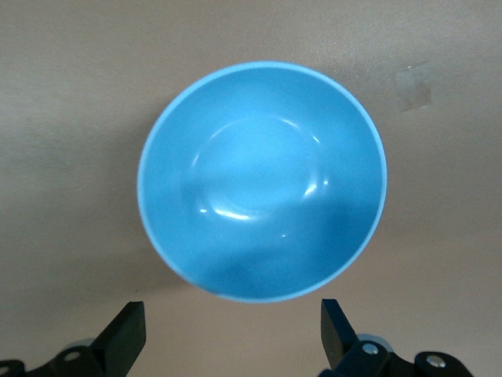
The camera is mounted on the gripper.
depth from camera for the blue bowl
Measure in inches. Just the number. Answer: 8.0
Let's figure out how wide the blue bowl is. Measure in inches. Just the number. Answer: 5.2
